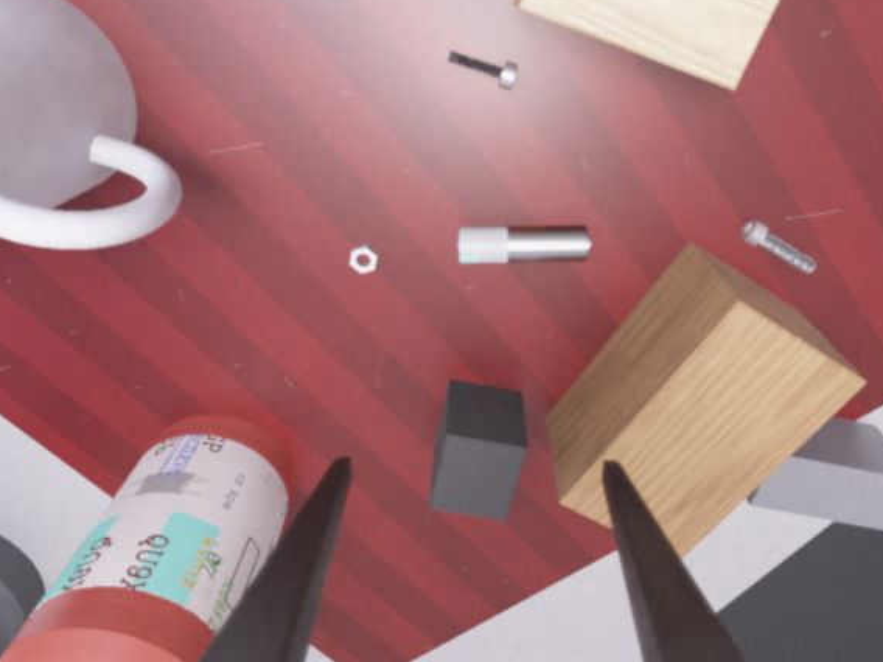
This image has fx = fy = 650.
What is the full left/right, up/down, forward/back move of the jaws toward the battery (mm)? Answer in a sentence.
To touch the battery, the robot must shift its gripper 17 millimeters right, 8 millimeters up and 120 millimeters forward.
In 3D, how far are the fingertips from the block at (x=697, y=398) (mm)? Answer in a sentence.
Distance from the claw tips to the block at (x=697, y=398) is estimated at 115 millimeters.
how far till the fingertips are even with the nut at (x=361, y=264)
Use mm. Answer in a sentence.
The nut at (x=361, y=264) lies ahead of the gripper tips, along the gripper axis, by 131 millimeters.
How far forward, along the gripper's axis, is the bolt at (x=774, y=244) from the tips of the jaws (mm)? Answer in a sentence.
In the gripper's forward direction, the gap from the tips to the bolt at (x=774, y=244) measures 128 millimeters.
